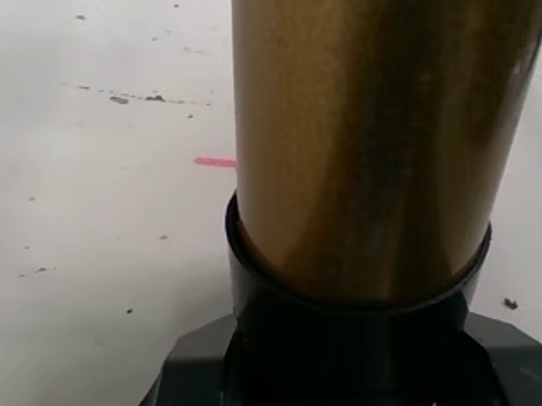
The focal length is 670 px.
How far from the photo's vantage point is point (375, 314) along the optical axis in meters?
0.070

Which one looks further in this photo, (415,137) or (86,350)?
(86,350)

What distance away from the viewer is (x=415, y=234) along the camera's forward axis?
66mm

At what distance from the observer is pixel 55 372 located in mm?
103

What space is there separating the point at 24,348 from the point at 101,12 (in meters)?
0.114

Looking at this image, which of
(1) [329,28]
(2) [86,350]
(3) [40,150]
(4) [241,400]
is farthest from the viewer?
(3) [40,150]

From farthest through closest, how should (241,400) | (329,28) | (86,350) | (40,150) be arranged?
(40,150) > (86,350) > (241,400) > (329,28)

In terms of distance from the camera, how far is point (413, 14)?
55mm

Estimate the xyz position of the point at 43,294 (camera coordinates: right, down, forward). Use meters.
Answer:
(-0.039, 0.016, 0.115)

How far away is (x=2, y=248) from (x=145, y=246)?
1.01 inches

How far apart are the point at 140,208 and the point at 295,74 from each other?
79 millimetres

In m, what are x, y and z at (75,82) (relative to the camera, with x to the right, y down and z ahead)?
(-0.047, -0.029, 0.165)

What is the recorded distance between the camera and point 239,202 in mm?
75

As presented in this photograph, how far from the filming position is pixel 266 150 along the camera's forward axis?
0.066 meters

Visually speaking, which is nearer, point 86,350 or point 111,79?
point 86,350

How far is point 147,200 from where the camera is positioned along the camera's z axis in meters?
0.136

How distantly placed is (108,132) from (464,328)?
3.85 inches

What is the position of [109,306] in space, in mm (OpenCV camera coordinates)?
(-27, 18, 114)

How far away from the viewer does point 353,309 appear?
0.230ft

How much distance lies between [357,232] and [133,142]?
3.68 inches

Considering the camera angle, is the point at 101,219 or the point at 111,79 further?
the point at 111,79

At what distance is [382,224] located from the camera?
0.065m
